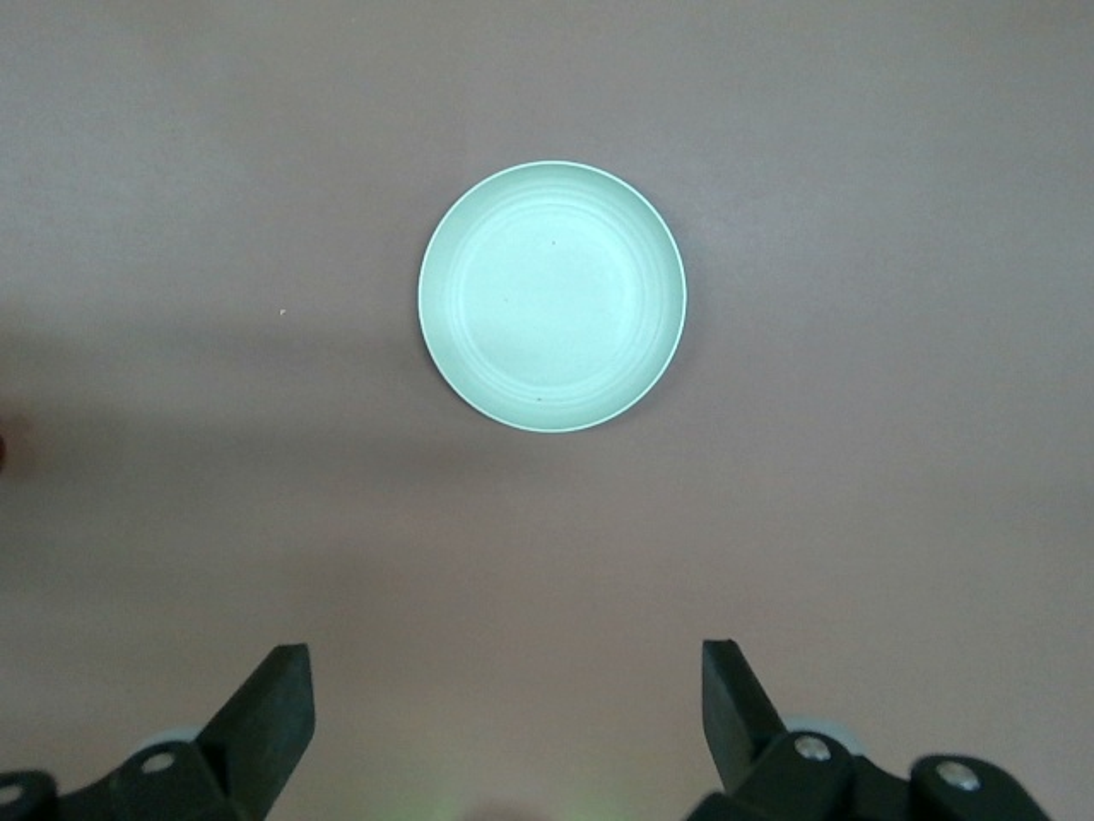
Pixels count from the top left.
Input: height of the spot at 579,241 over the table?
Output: 0 inches
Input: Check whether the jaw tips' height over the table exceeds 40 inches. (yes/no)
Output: No
